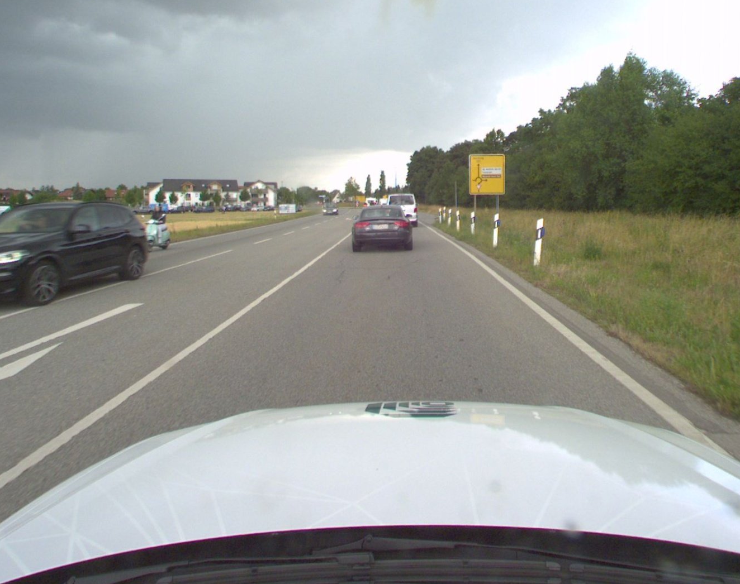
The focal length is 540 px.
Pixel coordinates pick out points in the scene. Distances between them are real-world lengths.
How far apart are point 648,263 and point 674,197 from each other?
51.7ft

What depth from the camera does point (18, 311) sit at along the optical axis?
866cm

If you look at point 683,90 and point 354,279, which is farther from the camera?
point 683,90

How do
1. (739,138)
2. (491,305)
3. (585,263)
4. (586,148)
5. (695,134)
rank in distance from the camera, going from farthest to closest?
1. (586,148)
2. (695,134)
3. (739,138)
4. (585,263)
5. (491,305)

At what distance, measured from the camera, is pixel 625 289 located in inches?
349

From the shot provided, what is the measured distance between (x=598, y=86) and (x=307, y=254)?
81.2 feet

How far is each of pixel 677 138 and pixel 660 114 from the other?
23.9 feet

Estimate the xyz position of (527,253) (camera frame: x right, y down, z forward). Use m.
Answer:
(3.57, -0.88, 12.06)

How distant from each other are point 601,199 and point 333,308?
97.8 feet

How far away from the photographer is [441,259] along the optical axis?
1353cm

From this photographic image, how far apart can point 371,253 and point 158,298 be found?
7558 millimetres

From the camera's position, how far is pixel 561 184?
40.0 metres

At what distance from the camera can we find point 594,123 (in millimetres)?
32859

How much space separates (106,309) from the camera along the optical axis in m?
8.57

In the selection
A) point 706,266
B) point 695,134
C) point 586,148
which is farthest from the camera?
point 586,148

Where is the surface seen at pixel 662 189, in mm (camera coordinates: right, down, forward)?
(13429, -4587, 23691)

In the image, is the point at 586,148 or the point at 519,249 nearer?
the point at 519,249

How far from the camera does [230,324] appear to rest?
284 inches

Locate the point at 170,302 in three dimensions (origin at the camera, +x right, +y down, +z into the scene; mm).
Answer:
(-3139, 114, 8964)

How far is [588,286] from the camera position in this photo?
9.00 m

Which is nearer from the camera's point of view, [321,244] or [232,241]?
[321,244]

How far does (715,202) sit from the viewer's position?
71.3ft

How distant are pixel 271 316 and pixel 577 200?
3633cm
